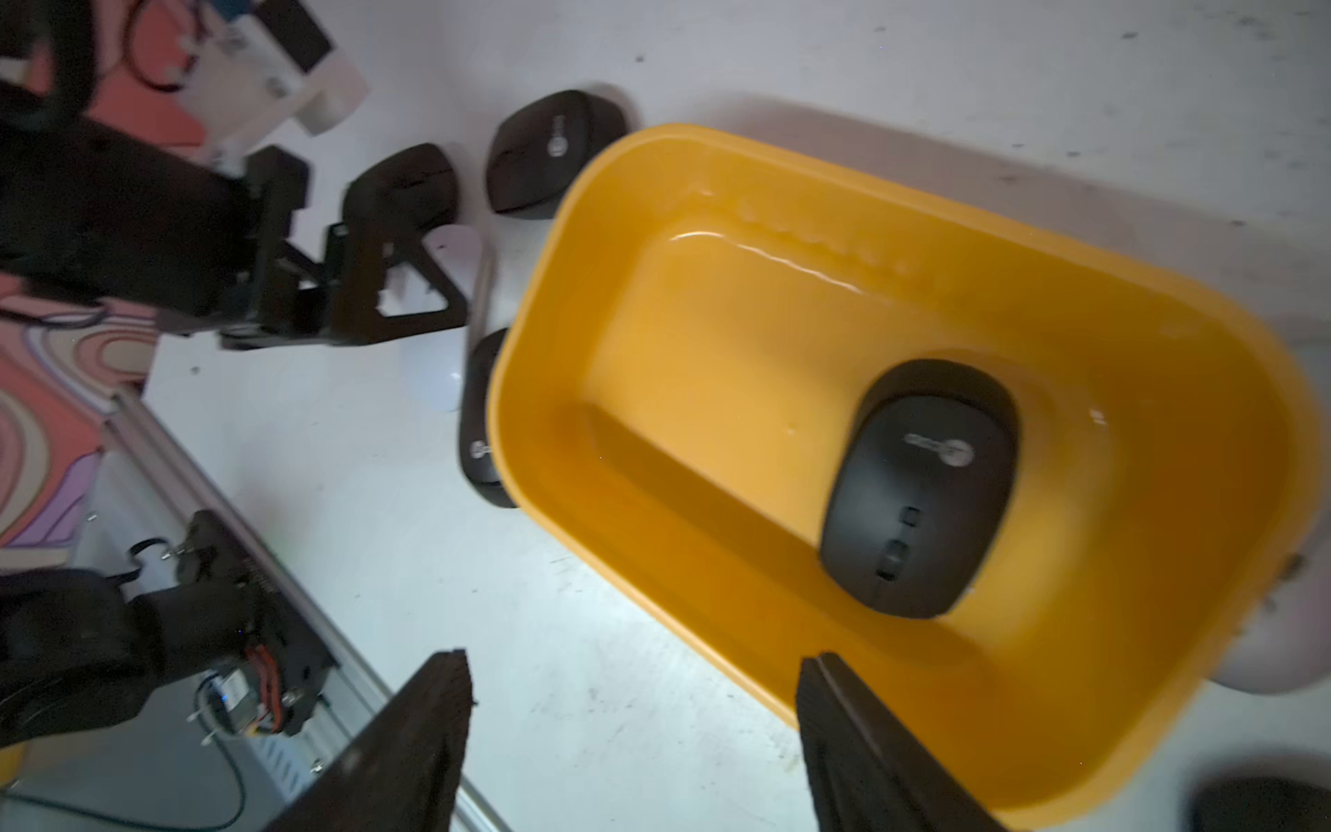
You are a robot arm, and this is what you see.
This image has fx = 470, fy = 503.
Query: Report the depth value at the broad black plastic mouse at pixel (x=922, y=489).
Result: 0.176 metres
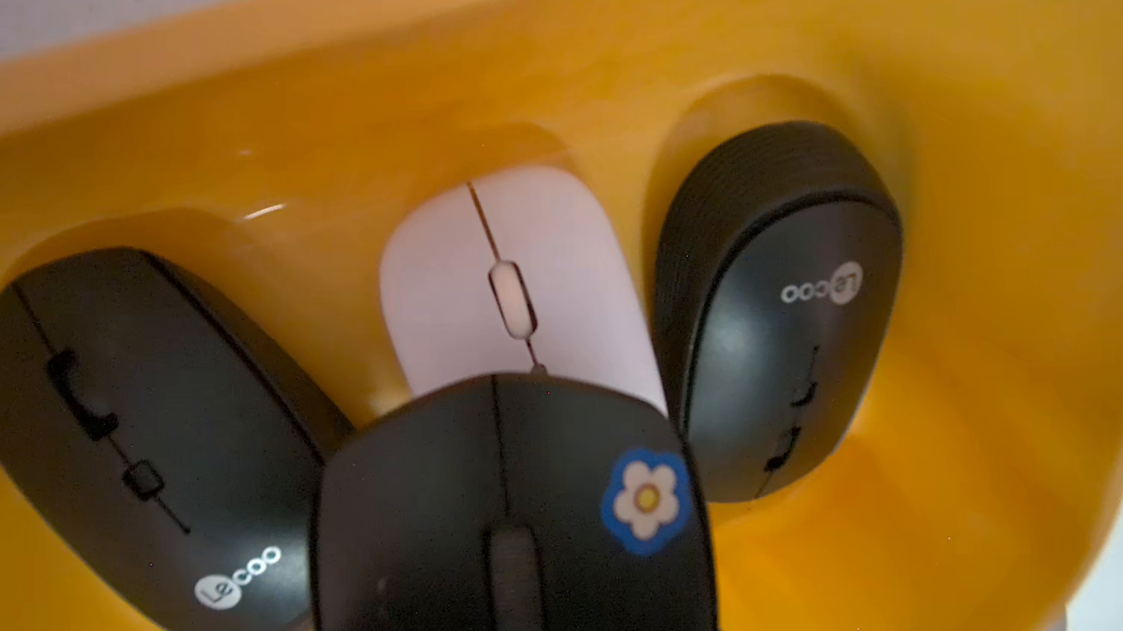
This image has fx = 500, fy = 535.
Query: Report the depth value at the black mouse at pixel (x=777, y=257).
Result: 0.113 metres
